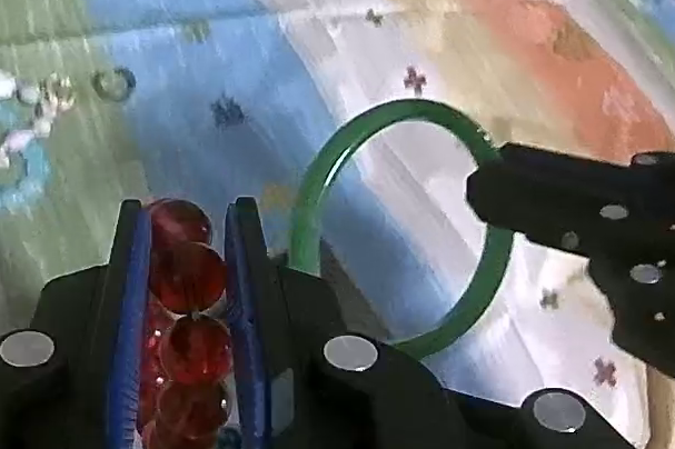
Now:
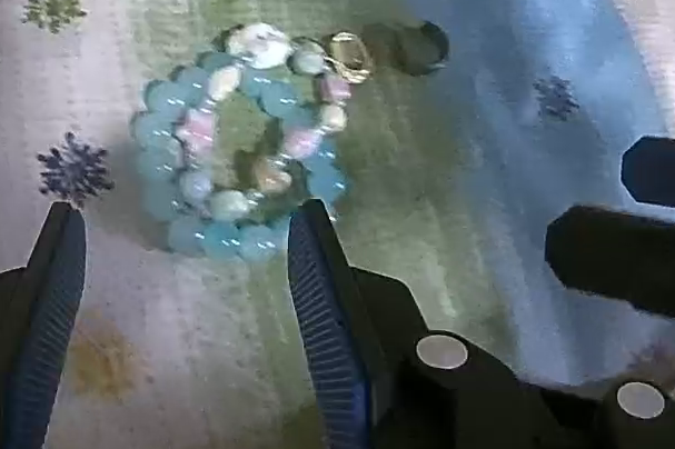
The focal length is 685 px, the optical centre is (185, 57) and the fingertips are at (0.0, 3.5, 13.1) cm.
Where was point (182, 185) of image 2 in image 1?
out of view
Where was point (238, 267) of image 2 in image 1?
out of view
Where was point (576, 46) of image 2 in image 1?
[251, 77]
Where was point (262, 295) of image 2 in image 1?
out of view
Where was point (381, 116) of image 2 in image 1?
[83, 127]
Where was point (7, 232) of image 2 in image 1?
out of view
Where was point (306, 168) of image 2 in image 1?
[24, 158]
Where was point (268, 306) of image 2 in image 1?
out of view
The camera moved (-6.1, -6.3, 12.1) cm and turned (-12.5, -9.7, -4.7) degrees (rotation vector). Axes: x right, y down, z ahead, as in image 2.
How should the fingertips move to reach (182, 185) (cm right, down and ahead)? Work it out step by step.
In image 1: out of view, so can't triangulate
Depth ≈ 20.5 cm
Right of the camera = (x - centre x) · depth / focal length = (182 - 185) · 20.5 / 685 = -0.1 cm
Down from the camera = (y - centre y) · depth / focal length = (185 - 57) · 20.5 / 685 = 3.8 cm
Offset = (right, down, depth) - fingertips = (-0.1, 3.8, 20.5) - (0.0, 3.5, 13.1) = (-0.1, 0.3, 7.4) cm
Is that point where the fingertips would close? no
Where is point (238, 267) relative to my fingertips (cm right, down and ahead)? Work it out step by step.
In image 1: out of view, so can't triangulate
Depth ≈ 19.7 cm
Right of the camera ≈ 1.6 cm
Down from the camera ≈ 6.2 cm
Offset = (right, down, depth) - fingertips = (1.6, 6.2, 19.7) - (0.0, 3.5, 13.1) = (1.6, 2.7, 6.6) cm
Is that point where the fingertips would close? no
